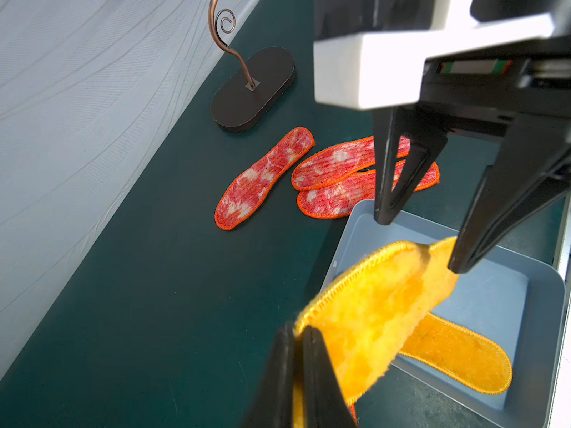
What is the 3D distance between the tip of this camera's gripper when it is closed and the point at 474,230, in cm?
9.7

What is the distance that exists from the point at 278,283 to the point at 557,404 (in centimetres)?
37.1

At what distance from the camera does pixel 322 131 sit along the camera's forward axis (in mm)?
465

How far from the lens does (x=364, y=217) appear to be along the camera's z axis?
1.287 feet

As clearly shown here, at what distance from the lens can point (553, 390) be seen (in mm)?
253

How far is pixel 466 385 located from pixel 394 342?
27.3 cm

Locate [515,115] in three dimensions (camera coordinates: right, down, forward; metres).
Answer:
(0.100, -0.040, 0.096)

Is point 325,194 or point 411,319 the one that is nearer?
point 411,319

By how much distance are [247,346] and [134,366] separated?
0.20m

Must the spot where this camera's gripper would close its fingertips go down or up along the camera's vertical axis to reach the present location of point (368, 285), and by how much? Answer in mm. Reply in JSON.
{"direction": "up", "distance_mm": 19}

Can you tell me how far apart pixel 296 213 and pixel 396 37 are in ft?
1.20

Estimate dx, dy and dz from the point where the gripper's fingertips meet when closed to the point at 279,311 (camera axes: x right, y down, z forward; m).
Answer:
(-0.013, 0.096, 0.286)

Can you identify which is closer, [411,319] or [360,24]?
[360,24]

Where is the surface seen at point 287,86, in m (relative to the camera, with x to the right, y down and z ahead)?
(0.007, -0.257, 0.510)

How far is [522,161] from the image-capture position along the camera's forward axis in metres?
0.09

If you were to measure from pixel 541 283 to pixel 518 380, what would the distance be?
0.383 feet

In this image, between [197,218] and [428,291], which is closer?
[428,291]

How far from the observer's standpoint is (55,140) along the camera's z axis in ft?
1.34

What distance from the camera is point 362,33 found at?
66 mm

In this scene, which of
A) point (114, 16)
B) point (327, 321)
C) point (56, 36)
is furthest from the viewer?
point (114, 16)

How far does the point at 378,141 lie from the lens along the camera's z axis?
14.5 centimetres

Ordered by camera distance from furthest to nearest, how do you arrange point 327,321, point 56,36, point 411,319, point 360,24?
point 56,36
point 411,319
point 327,321
point 360,24

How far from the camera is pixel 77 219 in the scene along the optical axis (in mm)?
471

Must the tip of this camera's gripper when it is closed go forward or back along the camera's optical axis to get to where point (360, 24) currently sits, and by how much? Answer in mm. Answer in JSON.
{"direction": "back", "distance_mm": 28}

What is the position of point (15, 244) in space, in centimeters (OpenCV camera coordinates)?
(-42.6, 4.5, 40.9)

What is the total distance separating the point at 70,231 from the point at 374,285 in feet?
1.85

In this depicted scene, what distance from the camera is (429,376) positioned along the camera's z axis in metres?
0.31
